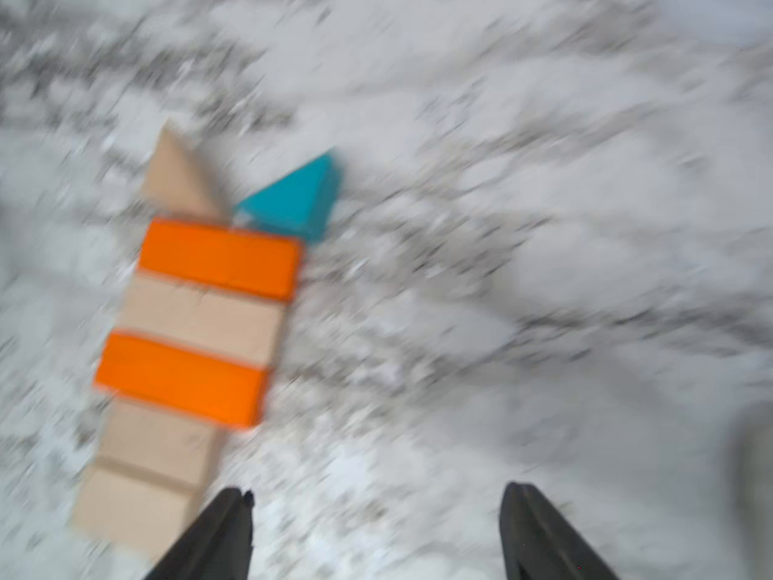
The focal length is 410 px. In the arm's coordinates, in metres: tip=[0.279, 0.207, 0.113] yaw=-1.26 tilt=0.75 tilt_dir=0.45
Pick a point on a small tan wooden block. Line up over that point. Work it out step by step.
Small tan wooden block: pixel (203, 319)
Going straight down, the gripper lands at: (394, 459)
Gap right in the picture ≈ -0.095 m
Gap up in the picture ≈ 0.061 m
Picture right, in the arm's axes = (cos(yaw), sin(yaw)) = (cos(-1.26), sin(-1.26)) = (0.306, -0.952)
Picture up, in the arm's axes = (-sin(yaw), cos(yaw)) = (0.952, 0.306)
Move = gap right × picture right + gap up × picture up = -0.095 × (0.306, -0.952) + 0.061 × (0.952, 0.306) = (0.029, 0.109) m
Goal = tip + move = (0.279, 0.207) + (0.029, 0.109) = (0.308, 0.316) m
Length of the move = √(0.029² + 0.109²) = 0.113 m
Already lined up (within 0.02 m)? 0.113 ≥ 0.02, so no
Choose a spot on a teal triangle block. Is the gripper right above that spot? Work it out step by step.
Teal triangle block: pixel (289, 209)
Going straight down, the gripper lands at: (394, 459)
Gap right in the picture ≈ -0.048 m
Gap up in the picture ≈ 0.108 m
Picture right, in the arm's axes = (cos(yaw), sin(yaw)) = (cos(-1.26), sin(-1.26)) = (0.306, -0.952)
Picture up, in the arm's axes = (-sin(yaw), cos(yaw)) = (0.952, 0.306)
Move = gap right × picture right + gap up × picture up = -0.048 × (0.306, -0.952) + 0.108 × (0.952, 0.306) = (0.088, 0.079) m
Goal = tip + move = (0.279, 0.207) + (0.088, 0.079) = (0.367, 0.286) m
Length of the move = √(0.088² + 0.079²) = 0.118 m
Lined up (within 0.02 m)? 0.118 ≥ 0.02, so no
